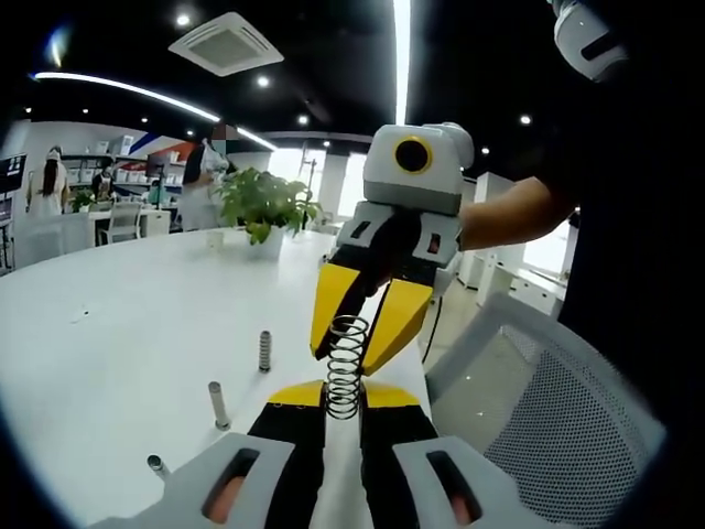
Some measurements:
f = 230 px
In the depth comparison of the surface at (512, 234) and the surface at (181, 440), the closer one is the surface at (181, 440).
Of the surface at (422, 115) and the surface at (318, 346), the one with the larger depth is the surface at (422, 115).
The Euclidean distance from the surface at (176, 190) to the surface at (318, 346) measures 522.9 cm.
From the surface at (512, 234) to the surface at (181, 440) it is 46.2 cm.
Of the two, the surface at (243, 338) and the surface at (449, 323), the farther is the surface at (449, 323).
